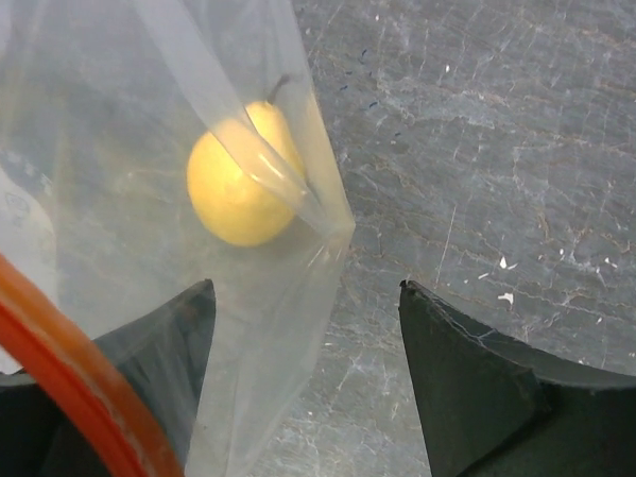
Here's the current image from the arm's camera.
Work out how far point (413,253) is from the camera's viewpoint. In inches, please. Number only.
12.2
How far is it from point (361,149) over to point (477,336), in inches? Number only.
9.8
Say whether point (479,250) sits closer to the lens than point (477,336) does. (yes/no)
No.
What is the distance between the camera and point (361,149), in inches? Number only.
12.8
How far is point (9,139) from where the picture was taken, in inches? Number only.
13.4
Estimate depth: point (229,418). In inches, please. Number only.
12.0
